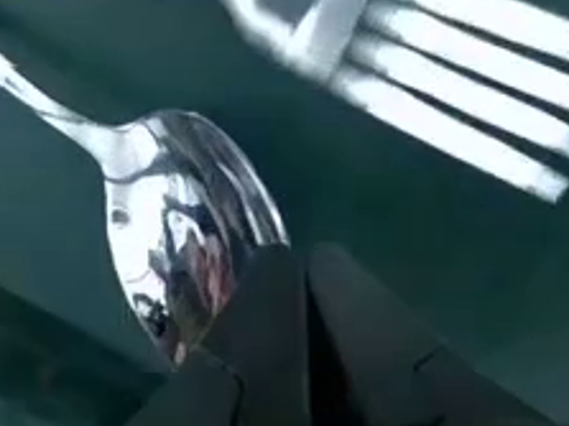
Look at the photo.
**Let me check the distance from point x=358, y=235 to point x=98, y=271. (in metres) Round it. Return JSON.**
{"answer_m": 0.05}

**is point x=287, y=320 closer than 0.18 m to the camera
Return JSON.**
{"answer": true}

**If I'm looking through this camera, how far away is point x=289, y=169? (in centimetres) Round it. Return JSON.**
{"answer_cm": 16}

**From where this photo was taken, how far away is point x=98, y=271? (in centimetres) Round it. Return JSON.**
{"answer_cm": 17}

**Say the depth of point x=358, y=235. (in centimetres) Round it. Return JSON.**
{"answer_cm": 16}

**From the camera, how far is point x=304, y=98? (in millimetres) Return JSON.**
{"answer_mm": 154}

